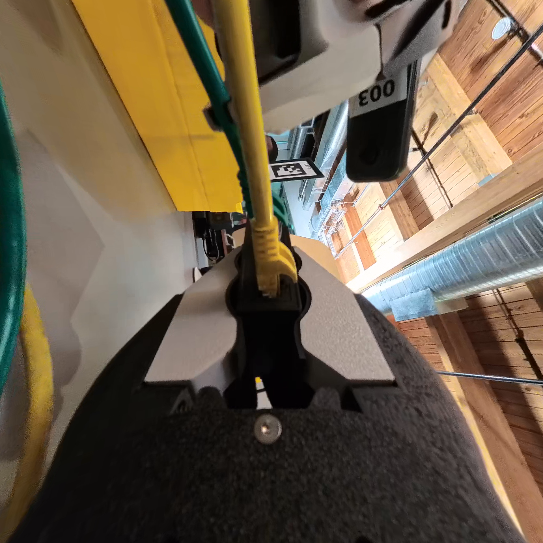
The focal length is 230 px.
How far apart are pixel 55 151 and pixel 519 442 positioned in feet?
13.768

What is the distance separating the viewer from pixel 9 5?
100 mm

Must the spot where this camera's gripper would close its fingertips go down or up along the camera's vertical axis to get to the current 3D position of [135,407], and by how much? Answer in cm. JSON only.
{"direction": "down", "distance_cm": 4.9}

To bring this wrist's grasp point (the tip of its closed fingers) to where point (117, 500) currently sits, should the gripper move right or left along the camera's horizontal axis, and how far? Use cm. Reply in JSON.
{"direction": "left", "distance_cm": 2.6}

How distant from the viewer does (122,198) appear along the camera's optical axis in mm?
178

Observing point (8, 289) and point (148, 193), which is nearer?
point (8, 289)

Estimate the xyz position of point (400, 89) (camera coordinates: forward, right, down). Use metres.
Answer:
(0.150, 0.085, -0.120)

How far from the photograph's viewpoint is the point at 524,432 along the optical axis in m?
2.448

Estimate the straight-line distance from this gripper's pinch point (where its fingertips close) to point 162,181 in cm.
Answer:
23.2

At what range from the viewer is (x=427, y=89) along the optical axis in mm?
2663

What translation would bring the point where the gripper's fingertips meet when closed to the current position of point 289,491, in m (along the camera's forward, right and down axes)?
(-0.111, 0.004, 0.055)

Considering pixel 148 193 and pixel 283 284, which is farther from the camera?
pixel 148 193

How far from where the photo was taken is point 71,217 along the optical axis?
4.62 inches

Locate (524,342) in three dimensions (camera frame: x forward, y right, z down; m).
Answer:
(2.307, 2.559, 0.715)

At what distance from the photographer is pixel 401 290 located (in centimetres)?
269.8

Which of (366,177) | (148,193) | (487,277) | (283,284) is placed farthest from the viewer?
(487,277)

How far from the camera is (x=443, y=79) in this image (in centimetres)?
250.2

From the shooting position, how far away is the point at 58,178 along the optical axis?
112mm

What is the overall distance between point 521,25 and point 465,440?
11.853ft

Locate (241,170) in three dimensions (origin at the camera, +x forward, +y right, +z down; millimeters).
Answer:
(82, -11, -36)

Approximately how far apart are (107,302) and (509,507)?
4163 mm

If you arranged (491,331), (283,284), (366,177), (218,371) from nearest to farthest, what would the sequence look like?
(218,371) < (283,284) < (366,177) < (491,331)

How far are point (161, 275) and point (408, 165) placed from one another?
407.2 centimetres

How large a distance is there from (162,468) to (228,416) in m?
0.015

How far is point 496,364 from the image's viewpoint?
2602mm

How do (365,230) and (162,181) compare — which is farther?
(365,230)

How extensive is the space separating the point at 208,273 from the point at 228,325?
0.035m
